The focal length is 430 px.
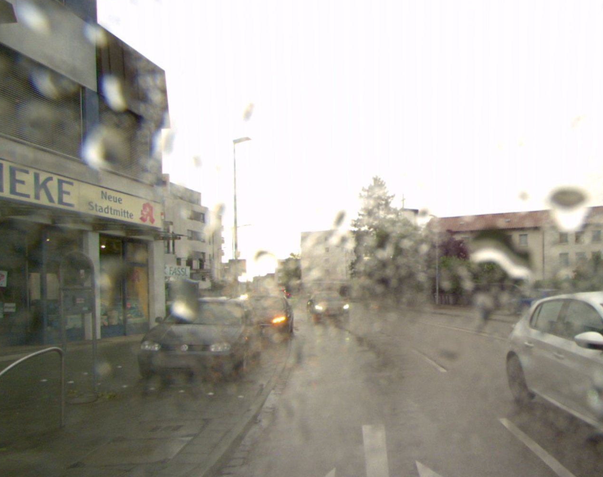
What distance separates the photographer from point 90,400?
7184 millimetres

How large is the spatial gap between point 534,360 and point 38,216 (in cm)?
1204

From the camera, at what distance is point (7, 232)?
13.0 m

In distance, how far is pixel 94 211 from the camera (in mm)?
13933

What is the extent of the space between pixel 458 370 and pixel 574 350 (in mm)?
4903

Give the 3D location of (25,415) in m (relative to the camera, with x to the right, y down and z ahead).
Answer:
(-3.48, 2.38, 6.54)

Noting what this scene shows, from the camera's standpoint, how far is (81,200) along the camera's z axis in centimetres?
1355

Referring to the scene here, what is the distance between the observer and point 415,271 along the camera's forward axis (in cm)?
4639

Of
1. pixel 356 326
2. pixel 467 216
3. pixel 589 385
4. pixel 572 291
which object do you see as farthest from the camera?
pixel 467 216

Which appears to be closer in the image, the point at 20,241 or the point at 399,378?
the point at 399,378

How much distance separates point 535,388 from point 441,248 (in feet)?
149

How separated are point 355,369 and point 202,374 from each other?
3.13 metres

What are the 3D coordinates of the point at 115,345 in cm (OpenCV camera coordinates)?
(-494, 309, 1356)

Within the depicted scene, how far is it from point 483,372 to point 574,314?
4038 mm

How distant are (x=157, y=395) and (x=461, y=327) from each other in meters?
12.2

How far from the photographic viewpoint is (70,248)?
17.2 metres

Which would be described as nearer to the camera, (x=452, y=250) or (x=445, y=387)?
(x=445, y=387)

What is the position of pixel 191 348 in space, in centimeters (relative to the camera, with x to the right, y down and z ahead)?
(-169, 183, 760)

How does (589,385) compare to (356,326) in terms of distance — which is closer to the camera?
(589,385)

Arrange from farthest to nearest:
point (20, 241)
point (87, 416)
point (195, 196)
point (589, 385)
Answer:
1. point (195, 196)
2. point (20, 241)
3. point (87, 416)
4. point (589, 385)

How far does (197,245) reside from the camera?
67811 millimetres

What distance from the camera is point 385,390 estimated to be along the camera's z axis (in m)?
6.87

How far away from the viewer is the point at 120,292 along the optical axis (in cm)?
1490
